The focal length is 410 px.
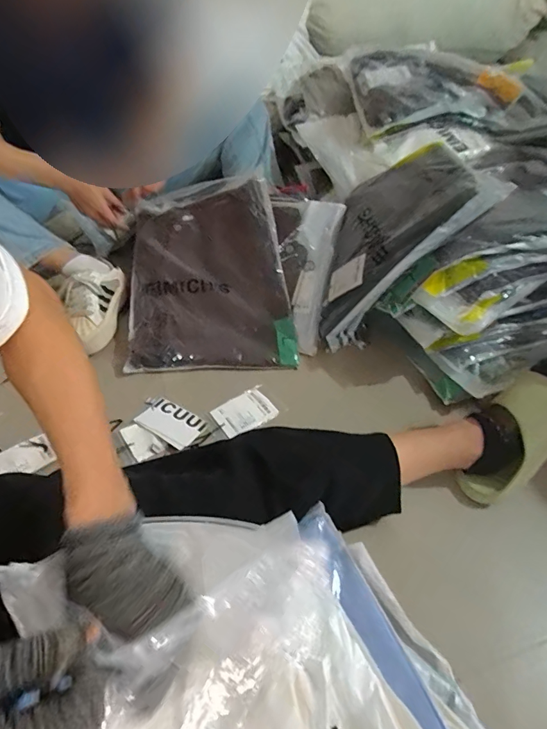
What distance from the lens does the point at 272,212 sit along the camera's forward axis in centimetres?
95.9

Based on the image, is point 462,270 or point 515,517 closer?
point 515,517

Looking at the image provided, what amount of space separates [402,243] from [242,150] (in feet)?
2.24

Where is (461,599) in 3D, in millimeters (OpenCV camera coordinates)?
(247, 309, 543)

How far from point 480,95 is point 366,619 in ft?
3.85

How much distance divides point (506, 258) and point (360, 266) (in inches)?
9.68

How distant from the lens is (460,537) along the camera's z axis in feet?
1.94

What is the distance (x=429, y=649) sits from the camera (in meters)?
0.44

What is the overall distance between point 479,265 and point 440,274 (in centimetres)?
6.2

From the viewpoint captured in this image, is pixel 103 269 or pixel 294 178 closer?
pixel 103 269

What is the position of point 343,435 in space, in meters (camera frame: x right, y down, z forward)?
(0.100, 0.103, 0.594)

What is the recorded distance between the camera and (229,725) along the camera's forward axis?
299 mm

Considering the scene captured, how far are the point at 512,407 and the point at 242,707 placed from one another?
1.723ft

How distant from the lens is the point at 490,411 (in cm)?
59.5

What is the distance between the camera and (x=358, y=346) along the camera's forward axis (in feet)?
2.89

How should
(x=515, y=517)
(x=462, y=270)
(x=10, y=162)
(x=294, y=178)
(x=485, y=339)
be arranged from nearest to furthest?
(x=515, y=517) < (x=462, y=270) < (x=485, y=339) < (x=10, y=162) < (x=294, y=178)

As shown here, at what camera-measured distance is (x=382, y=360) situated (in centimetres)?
85.8

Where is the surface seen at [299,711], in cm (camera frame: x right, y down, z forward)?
(1.9, 24.5, 29.2)

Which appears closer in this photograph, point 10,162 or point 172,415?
point 172,415

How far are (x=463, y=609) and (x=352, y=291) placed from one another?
54.4 centimetres

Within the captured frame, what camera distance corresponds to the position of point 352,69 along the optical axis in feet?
3.91

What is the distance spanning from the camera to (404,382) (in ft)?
2.67

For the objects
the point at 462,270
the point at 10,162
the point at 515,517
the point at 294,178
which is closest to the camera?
the point at 515,517
